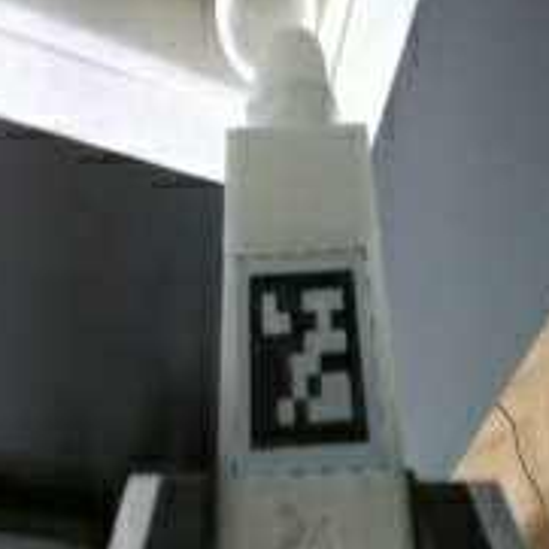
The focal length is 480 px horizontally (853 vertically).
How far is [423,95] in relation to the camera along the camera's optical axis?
20.9cm

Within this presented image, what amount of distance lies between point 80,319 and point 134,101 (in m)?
0.122

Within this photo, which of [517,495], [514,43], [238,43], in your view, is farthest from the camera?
[517,495]

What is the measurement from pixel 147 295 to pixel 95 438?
92 millimetres

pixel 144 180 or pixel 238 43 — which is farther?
pixel 144 180

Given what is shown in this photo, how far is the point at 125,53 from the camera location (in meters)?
0.160

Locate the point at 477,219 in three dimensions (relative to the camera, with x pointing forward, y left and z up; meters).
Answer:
(0.244, -0.104, 0.016)

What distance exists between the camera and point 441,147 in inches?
8.77

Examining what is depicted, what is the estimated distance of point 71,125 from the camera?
0.171 m

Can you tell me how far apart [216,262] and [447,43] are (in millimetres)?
125

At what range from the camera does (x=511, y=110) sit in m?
0.215

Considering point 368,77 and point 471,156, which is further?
point 471,156

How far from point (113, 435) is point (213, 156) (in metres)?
0.179

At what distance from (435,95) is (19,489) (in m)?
0.309

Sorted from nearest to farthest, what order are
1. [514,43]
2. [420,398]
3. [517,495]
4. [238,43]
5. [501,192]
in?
[238,43] → [514,43] → [501,192] → [420,398] → [517,495]

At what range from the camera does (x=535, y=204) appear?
242mm

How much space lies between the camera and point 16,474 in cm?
33.0

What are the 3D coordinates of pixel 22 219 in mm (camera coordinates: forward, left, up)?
(230, 120, 15)

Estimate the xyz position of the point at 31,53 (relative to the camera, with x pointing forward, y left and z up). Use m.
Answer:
(0.158, 0.080, 0.041)

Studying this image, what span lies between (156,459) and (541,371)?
1.793 meters

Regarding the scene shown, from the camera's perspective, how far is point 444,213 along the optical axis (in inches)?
9.49

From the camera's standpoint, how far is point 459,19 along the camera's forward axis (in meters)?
0.194

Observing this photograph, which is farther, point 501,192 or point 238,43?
point 501,192
